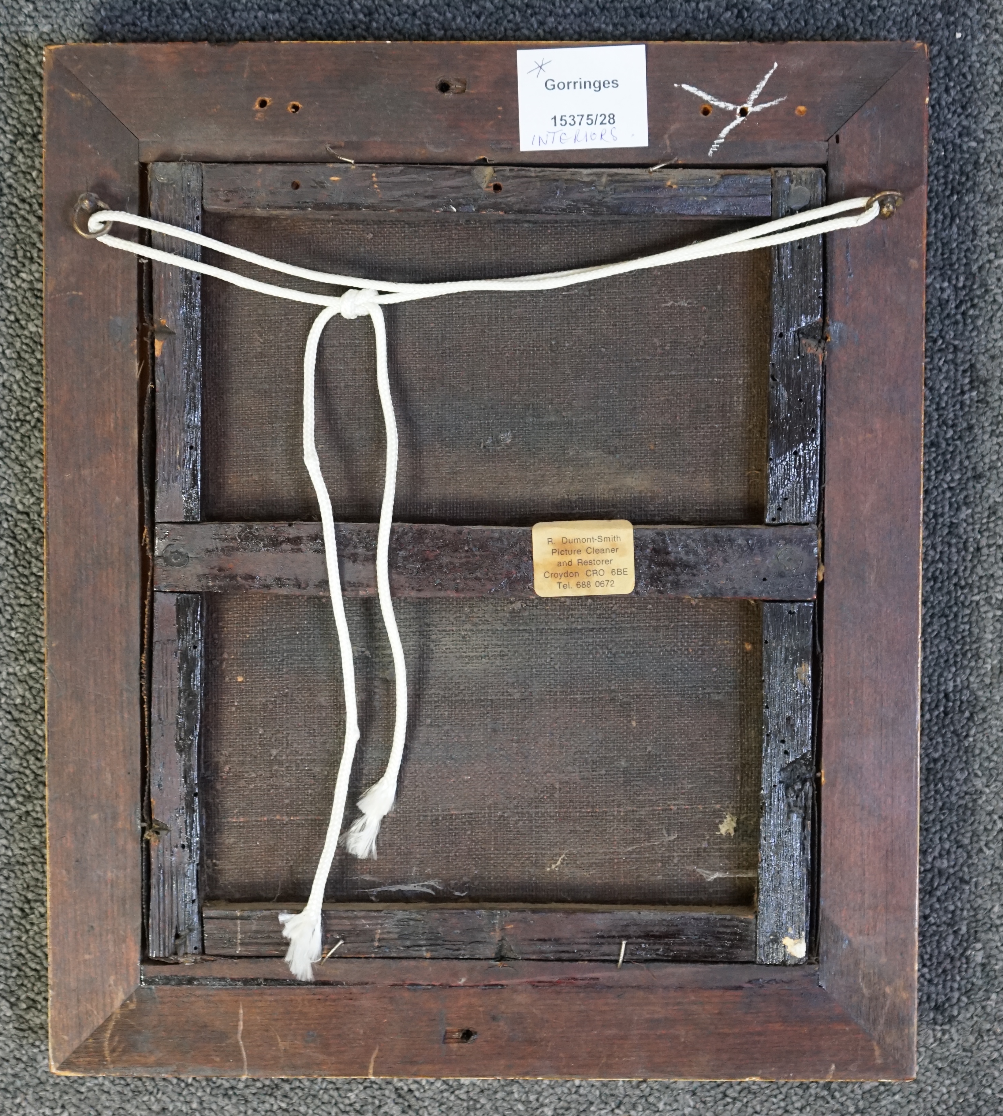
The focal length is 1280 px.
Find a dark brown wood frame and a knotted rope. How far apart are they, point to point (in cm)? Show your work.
Dark brown wood frame: at (116, 575), depth ≈ 52.7 cm
Knotted rope: at (374, 304), depth ≈ 52.2 cm
Difference in the image plane ≈ 15.3 cm
Depth difference = 52.7 - 52.2 = 0.5 cm
Distance = √(difference in the image plane² + depth difference²) = √(15.3² + 0.5²) = 15.3 cm
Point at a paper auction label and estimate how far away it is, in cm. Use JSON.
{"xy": [583, 98], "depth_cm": 52.0}
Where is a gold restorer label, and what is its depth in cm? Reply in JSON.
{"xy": [583, 558], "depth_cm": 52.2}
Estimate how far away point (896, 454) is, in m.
0.522
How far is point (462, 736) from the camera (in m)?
0.538
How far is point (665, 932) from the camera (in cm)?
53.1
